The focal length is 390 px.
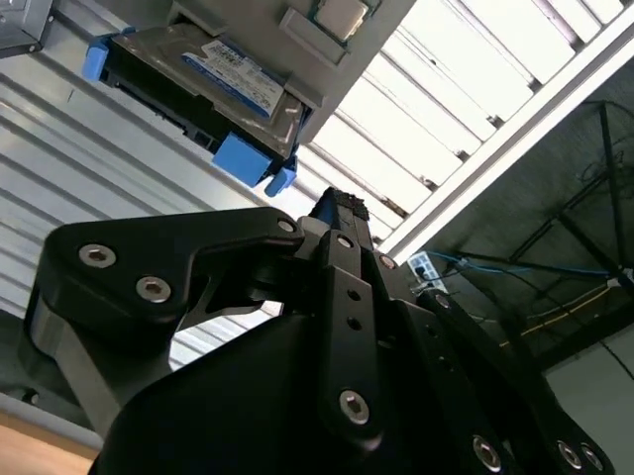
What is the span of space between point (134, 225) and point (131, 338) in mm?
28

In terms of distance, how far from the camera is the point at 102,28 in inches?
12.65

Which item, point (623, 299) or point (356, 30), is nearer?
point (356, 30)

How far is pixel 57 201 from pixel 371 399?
45.0 cm

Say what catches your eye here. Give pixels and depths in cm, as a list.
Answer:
- disk (213, 74): 22.8 cm

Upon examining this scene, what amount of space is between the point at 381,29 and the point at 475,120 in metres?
0.116

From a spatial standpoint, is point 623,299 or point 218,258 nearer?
point 218,258

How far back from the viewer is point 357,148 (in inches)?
14.46

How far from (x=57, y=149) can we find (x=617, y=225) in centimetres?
125.5

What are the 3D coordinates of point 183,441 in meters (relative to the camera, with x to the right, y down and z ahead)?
(-0.018, 0.029, 0.054)

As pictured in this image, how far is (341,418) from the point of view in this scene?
60 millimetres

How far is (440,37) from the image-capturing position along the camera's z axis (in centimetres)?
31.4

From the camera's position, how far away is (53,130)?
370 mm

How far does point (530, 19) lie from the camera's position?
305mm

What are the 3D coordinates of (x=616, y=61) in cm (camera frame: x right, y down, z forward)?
(24.4, -14.1, 31.5)

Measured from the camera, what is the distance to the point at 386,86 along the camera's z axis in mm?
336

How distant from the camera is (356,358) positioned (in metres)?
0.074

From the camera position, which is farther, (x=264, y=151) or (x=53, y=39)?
(x=53, y=39)
